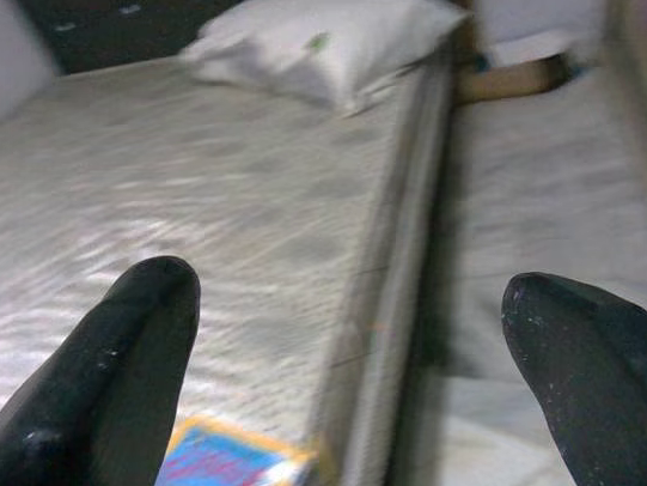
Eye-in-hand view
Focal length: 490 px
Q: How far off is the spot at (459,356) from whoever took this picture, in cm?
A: Somewhere near 96.8 cm.
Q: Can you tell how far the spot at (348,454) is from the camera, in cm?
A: Somewhere near 50.9 cm.
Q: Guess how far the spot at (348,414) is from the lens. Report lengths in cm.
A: The spot at (348,414) sits about 52.4 cm away.
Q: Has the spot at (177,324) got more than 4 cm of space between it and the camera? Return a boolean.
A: true
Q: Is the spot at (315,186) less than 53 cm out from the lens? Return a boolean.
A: false
